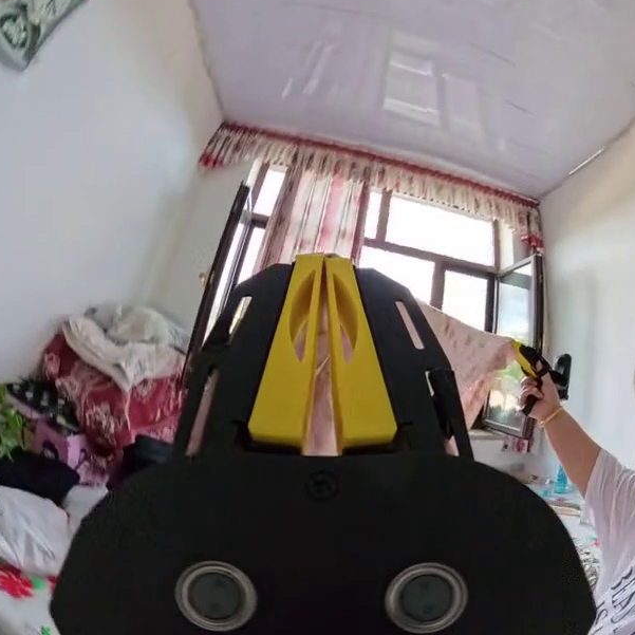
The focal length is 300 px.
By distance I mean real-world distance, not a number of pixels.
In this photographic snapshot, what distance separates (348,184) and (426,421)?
229.4 cm

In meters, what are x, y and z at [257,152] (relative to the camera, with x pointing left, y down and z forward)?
(0.490, -1.270, 2.068)

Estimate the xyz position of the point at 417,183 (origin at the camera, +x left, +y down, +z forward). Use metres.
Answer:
(-0.799, -1.035, 2.099)

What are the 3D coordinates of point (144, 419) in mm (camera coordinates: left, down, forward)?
(800, 509, 1250)

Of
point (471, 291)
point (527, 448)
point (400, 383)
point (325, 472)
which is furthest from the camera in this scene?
point (471, 291)

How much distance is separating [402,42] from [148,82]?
1.487 m

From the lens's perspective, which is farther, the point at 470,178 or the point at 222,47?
the point at 470,178

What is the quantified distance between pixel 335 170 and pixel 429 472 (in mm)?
2328

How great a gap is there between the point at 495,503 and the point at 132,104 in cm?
186.4

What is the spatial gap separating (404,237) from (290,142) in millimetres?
1223

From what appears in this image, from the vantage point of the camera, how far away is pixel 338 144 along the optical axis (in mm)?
2097

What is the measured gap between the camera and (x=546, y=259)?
6.634ft

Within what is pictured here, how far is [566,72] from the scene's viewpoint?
0.950 meters

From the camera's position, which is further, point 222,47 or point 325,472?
point 222,47

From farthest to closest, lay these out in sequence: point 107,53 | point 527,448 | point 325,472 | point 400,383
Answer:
point 527,448, point 107,53, point 400,383, point 325,472

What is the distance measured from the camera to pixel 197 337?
1.694 m

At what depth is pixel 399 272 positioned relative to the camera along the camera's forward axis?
2296 mm

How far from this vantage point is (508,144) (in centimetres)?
166.9

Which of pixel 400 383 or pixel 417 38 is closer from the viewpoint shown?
pixel 400 383

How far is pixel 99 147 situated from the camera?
3.488 feet

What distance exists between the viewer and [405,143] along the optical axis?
1978mm

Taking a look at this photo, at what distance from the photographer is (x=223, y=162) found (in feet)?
6.693

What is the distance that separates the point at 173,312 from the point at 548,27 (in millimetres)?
2863
